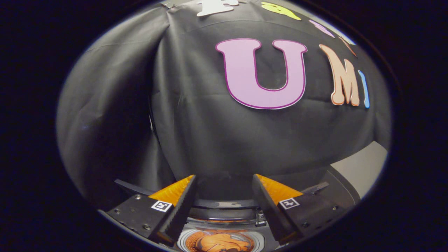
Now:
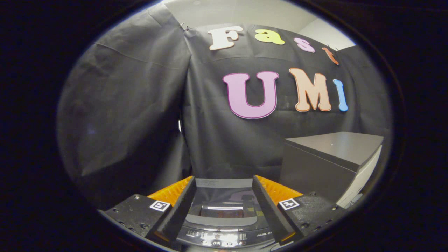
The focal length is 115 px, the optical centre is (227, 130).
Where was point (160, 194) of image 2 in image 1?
on the gripper
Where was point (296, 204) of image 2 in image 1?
on the gripper
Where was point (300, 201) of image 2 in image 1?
on the gripper
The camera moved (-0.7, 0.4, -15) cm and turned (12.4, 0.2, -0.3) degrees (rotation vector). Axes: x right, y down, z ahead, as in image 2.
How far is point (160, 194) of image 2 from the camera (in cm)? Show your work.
In image 1: it moves with the camera, so can't triangulate
Depth ≈ 8.3 cm
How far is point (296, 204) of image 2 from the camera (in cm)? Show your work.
In image 1: it moves with the camera, so can't triangulate
Depth ≈ 5.8 cm
